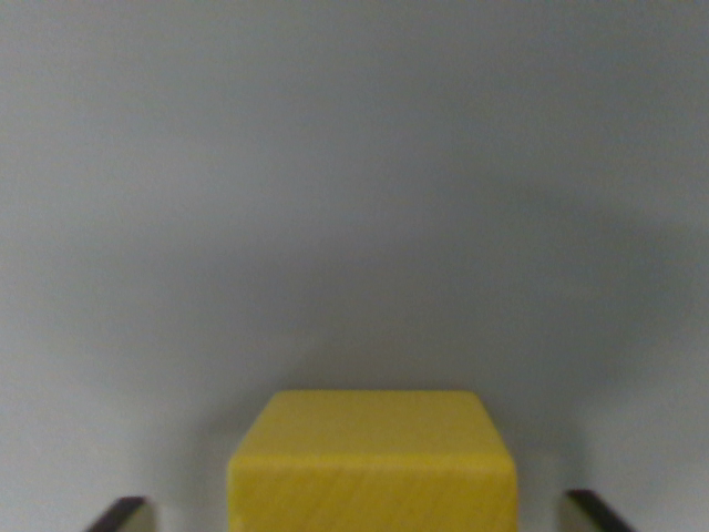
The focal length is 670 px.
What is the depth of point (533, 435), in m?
0.138
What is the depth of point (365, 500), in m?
0.097
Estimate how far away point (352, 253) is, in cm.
13.7
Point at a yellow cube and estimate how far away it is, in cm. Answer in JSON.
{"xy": [328, 460], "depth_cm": 9.8}
